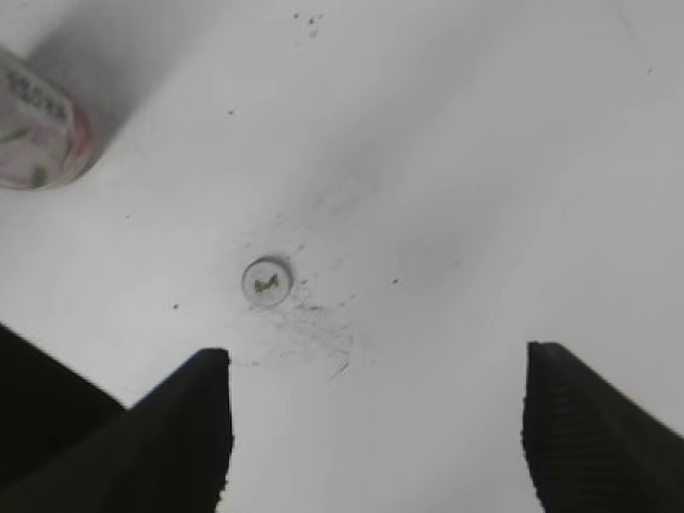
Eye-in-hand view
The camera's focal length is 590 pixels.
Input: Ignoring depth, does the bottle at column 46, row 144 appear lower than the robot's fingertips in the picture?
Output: No.
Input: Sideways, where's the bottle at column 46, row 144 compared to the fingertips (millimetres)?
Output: 156 millimetres to the left.
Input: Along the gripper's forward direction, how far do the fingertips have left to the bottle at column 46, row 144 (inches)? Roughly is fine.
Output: About 7 inches along the axis.
